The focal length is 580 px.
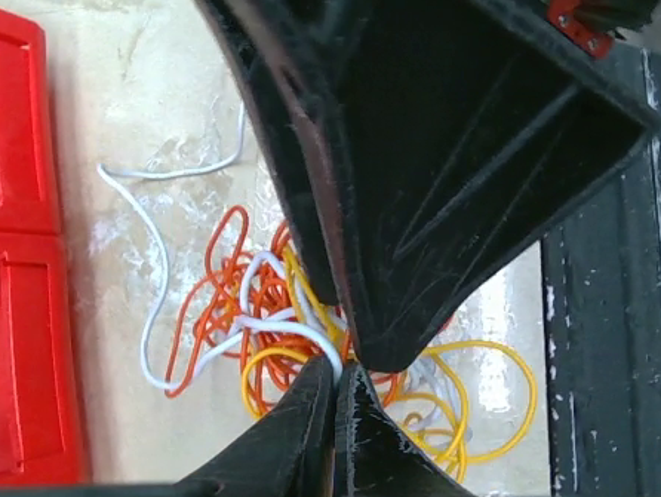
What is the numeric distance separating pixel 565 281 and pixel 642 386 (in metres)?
0.07

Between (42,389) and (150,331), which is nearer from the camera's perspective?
(42,389)

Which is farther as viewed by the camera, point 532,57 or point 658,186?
point 658,186

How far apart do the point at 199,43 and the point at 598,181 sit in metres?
0.29

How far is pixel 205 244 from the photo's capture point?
321 millimetres

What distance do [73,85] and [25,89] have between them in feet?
0.13

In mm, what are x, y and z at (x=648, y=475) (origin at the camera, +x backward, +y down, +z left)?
(-271, 113, -158)

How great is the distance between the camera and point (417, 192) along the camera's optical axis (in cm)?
10.8

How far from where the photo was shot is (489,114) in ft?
0.34

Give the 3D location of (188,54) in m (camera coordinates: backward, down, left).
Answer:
(-0.348, -0.113, 0.082)

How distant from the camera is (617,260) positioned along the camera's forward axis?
29.6cm

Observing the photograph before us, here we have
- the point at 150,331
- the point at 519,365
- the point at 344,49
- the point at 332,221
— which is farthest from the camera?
the point at 150,331

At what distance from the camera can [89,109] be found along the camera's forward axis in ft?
1.13

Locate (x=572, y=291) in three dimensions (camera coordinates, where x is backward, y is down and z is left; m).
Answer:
(-0.296, 0.023, -0.128)

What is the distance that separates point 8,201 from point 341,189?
0.24 metres

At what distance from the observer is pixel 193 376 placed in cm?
30.4

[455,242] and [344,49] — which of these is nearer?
[344,49]

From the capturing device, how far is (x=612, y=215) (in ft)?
0.99

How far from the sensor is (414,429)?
28.9cm

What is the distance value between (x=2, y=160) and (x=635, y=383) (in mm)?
333

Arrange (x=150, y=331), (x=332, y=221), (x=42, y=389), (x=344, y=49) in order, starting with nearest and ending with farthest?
1. (x=344, y=49)
2. (x=332, y=221)
3. (x=42, y=389)
4. (x=150, y=331)

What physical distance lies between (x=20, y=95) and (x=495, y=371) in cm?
28.2

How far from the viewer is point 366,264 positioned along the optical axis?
0.11 m
